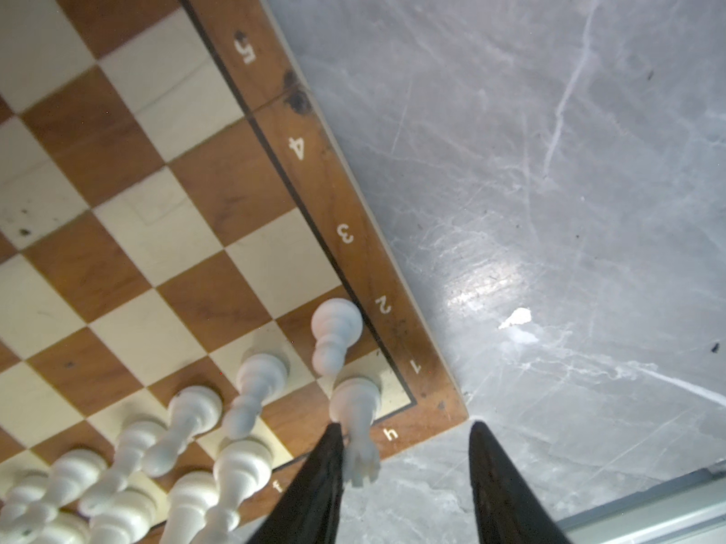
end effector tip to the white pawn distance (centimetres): 4.0
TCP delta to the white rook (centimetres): left: 1.6, up: 0.6, forward: 0.7
